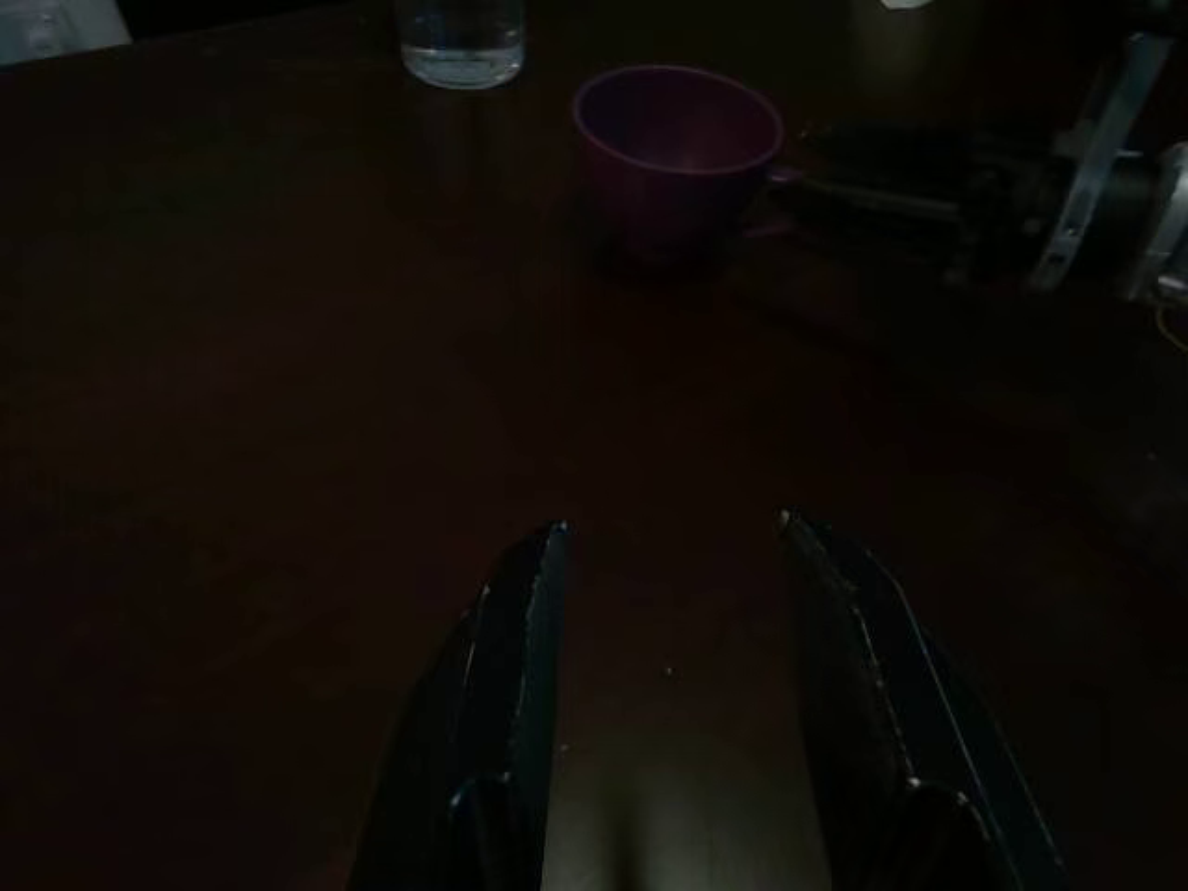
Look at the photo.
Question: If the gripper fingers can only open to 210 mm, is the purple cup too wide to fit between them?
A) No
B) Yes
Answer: A

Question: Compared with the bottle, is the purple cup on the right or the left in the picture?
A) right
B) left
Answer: A

